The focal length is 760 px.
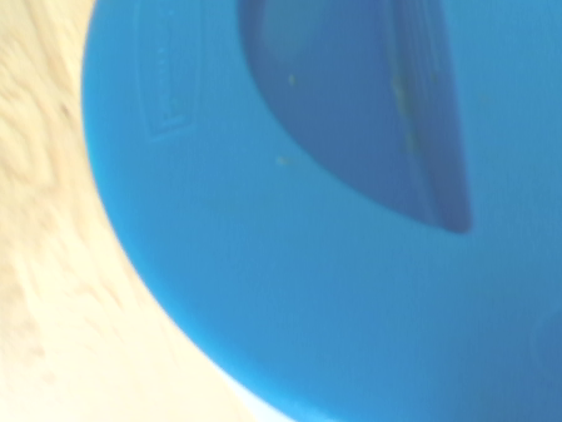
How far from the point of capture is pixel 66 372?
1.290 feet

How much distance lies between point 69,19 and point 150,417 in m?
0.206

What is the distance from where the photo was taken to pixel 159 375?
15.59 inches

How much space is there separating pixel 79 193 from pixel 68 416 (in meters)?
0.122

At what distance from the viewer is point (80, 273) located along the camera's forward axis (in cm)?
37.7

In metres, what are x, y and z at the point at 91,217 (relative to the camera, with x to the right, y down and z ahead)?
(-0.091, 0.003, 0.369)

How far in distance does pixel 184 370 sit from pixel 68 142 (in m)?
0.131

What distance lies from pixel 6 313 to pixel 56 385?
46 millimetres

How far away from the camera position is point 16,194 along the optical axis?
1.195ft

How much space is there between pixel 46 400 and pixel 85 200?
111 mm

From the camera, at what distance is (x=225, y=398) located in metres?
0.402

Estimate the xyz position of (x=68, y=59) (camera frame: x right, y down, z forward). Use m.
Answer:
(-0.096, -0.069, 0.346)

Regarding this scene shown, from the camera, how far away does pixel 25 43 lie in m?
0.344

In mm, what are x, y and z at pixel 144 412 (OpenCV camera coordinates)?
(-72, 106, 402)

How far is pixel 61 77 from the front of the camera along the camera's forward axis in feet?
1.144

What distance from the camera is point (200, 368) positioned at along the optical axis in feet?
1.300

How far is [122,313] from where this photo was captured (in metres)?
0.384
